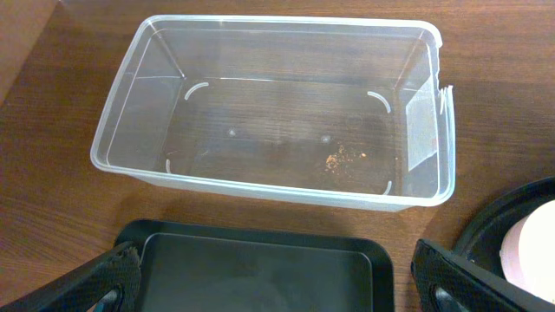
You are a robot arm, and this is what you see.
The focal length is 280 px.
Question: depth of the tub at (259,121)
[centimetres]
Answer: 36.2

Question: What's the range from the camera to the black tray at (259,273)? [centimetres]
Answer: 29.3

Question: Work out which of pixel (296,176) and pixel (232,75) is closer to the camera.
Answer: pixel (296,176)

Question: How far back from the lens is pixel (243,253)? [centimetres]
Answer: 30.2

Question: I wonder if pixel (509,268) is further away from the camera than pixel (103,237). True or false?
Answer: false

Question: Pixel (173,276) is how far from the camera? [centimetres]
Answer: 30.0

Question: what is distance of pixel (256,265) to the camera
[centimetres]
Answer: 29.7

